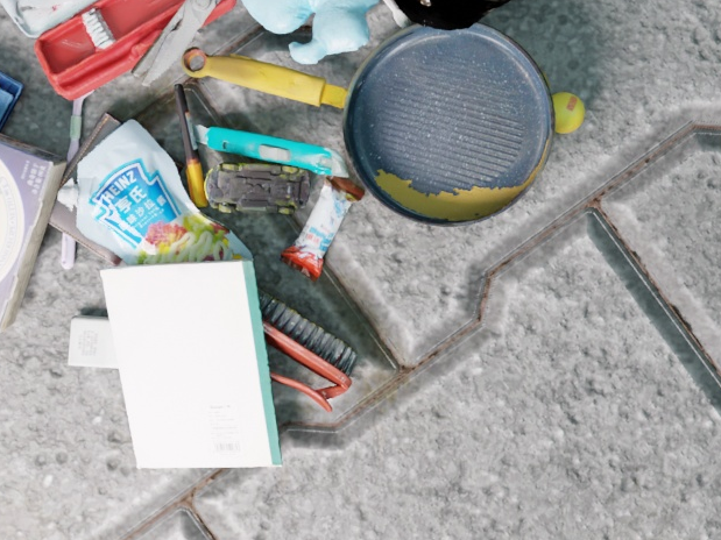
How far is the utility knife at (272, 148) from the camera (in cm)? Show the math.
Edges: (193, 131), (346, 167)
Real size parallel to the image plane ≈ 15.1 cm
Size in the image = √((346 − 193)² + (167 − 131)²) = 157 px
Focal length ≈ 1070 px
Depth = focal length × real size / size in the image = 1070 × 15.1 / 157 = 102.9 cm
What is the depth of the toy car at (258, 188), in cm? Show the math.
Edges: (205, 186), (310, 189)
Real size parallel to the image plane ≈ 10.3 cm
Size in the image = √((310 − 205)² + (189 − 186)²) = 105 px
Depth = focal length × real size / size in the image = 1070 × 10.3 / 105 = 105.0 cm
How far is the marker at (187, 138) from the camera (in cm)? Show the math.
Edges: (183, 84), (199, 208)
Real size parallel to the image plane ≈ 12.2 cm
Size in the image = √((199 − 183)² + (208 − 84)²) = 125 px
Depth = focal length × real size / size in the image = 1070 × 12.2 / 125 = 104.4 cm
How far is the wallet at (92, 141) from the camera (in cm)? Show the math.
Edges: (107, 113), (104, 261)
Real size parallel to the image plane ≈ 14.5 cm
Size in the image = √((107 − 104)² + (261 − 113)²) = 148 px
Depth = focal length × real size / size in the image = 1070 × 14.5 / 148 = 104.8 cm
